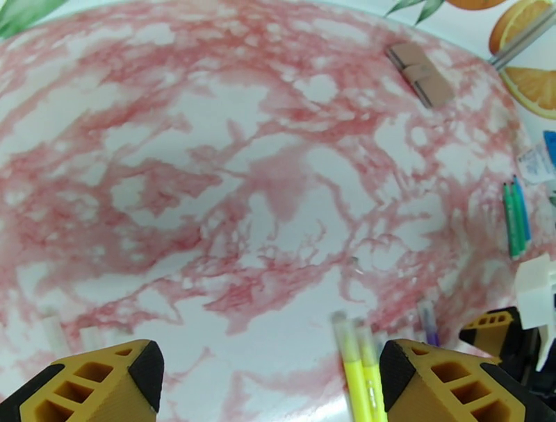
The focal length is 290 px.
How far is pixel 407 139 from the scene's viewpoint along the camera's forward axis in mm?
303

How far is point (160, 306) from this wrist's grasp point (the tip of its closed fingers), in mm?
134

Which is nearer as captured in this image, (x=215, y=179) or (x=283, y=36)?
(x=215, y=179)

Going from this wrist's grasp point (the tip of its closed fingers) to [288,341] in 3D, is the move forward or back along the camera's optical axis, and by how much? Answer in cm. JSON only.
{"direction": "forward", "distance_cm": 12.3}

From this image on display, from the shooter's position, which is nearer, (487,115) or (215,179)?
(215,179)

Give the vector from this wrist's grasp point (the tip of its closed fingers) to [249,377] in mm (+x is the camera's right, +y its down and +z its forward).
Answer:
(-19, 74, 107)

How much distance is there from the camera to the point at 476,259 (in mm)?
294

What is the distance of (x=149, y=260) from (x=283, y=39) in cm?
27.1

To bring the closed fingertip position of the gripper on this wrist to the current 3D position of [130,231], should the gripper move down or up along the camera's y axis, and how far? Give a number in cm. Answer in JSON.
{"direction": "up", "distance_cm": 3.6}

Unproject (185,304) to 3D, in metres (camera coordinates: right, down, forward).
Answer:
(-0.062, 0.064, 0.200)

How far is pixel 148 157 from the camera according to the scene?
0.718 feet

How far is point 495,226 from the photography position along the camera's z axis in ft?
1.058

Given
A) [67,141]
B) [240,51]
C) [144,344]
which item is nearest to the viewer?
[144,344]

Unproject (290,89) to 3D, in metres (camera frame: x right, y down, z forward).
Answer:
(0.018, -0.124, 0.274)

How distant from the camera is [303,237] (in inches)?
9.36

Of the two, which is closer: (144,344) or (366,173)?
(144,344)

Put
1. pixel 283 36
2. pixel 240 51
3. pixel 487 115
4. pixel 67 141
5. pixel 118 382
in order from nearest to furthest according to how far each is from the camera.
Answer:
pixel 118 382
pixel 67 141
pixel 240 51
pixel 283 36
pixel 487 115

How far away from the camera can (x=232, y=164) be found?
0.237 m

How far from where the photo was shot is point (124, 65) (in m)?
0.232

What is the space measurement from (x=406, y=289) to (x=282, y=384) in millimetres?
145

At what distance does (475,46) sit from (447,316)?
63.7 cm

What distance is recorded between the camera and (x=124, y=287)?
19.0cm

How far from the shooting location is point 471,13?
368mm

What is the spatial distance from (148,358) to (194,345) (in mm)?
122

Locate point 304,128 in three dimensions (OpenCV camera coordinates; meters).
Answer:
(0.030, -0.081, 0.266)

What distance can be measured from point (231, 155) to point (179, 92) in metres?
0.079

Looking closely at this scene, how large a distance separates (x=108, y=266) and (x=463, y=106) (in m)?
0.512
